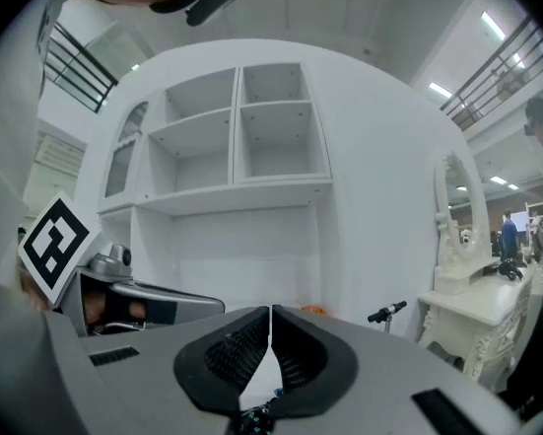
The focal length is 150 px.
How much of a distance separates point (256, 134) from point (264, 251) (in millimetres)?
513

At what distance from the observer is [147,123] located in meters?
0.50

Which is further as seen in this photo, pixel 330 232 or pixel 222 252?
pixel 222 252

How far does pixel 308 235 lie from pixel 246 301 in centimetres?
40.2

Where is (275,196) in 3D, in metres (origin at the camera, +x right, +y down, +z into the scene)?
(0.014, -0.071, 0.512)

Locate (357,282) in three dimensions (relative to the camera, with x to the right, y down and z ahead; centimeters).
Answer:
(38.9, 28.6, 58.3)

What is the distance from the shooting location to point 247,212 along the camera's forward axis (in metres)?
0.66

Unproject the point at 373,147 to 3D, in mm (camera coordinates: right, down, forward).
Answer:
(531, -374, 667)

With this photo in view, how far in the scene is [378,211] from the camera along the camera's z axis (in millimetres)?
626

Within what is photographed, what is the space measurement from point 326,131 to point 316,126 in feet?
0.12

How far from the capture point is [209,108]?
72.1 centimetres

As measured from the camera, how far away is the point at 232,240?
2.128 feet

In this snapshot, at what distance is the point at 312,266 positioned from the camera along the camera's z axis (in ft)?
1.99

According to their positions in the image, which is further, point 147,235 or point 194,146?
point 194,146

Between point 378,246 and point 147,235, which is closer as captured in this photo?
point 147,235

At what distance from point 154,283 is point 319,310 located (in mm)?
692

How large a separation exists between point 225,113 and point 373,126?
763mm

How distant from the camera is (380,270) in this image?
1.916ft

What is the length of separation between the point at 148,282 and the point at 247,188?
54.6cm

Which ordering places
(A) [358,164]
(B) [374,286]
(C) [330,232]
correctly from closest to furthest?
(C) [330,232] → (B) [374,286] → (A) [358,164]

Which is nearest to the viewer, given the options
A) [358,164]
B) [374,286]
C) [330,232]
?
[330,232]

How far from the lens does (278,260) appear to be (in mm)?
620

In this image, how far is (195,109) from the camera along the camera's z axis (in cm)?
71.4
